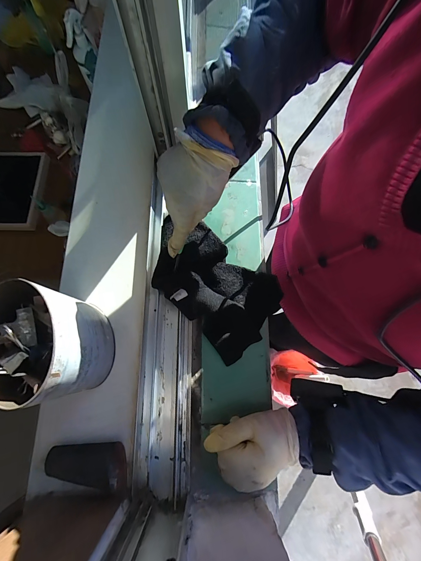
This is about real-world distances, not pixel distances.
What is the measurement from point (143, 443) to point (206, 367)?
127mm

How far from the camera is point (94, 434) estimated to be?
336 mm

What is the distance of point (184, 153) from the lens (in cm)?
29.1

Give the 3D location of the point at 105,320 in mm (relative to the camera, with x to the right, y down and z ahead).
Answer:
(-151, 58, 371)

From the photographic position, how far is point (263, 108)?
281mm

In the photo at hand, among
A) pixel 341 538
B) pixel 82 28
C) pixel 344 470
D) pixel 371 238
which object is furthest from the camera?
pixel 341 538

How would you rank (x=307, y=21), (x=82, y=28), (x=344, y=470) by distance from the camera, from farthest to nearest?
(x=82, y=28) → (x=344, y=470) → (x=307, y=21)

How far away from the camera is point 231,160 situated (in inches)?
11.41

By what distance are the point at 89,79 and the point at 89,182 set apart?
452 mm

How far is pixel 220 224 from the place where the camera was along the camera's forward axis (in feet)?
1.45

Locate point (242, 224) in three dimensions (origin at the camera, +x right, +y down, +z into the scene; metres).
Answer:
(0.056, -0.097, 0.446)

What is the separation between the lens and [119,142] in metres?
0.47

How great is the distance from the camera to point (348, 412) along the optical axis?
0.33m

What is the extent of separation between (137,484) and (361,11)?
1.820ft

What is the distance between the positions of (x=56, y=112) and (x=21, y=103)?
0.11 metres

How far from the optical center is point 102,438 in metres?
0.33

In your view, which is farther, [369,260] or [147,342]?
[147,342]

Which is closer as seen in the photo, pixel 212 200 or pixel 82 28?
pixel 212 200

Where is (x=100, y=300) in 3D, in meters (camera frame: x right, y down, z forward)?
(-0.163, 0.030, 0.384)

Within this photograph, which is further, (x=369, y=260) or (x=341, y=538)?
(x=341, y=538)

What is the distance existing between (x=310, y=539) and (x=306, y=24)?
1522 millimetres

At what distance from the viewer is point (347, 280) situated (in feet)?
0.86

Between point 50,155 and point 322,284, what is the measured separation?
0.80 metres
